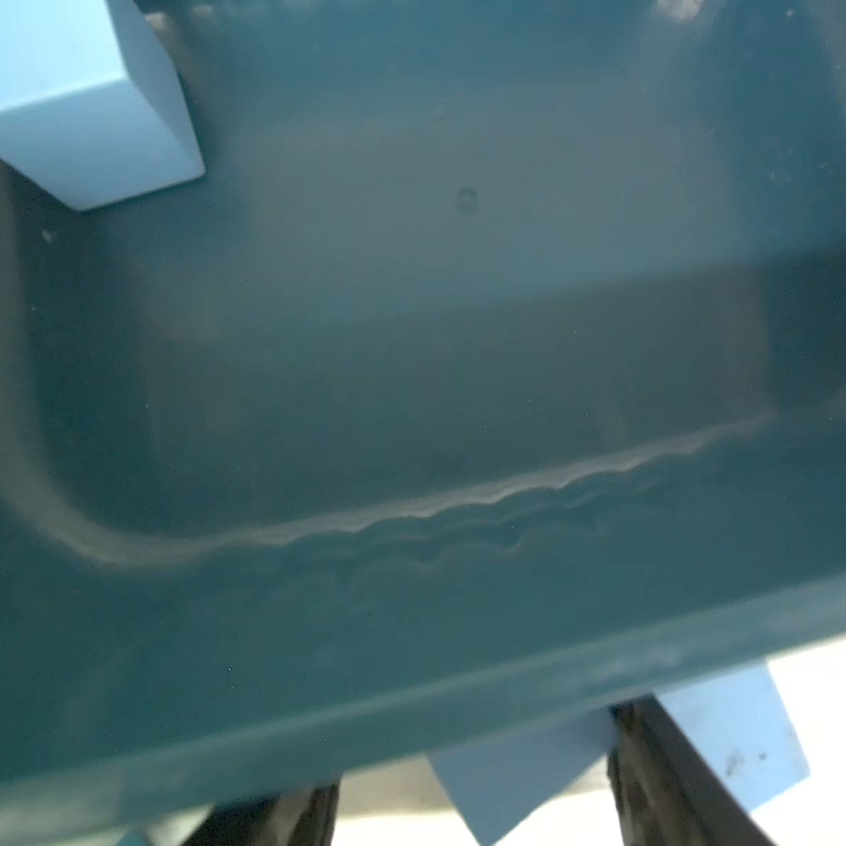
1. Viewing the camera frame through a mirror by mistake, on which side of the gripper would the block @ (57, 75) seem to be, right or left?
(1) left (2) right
(2)
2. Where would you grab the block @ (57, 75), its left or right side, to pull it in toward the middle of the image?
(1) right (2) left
(1)
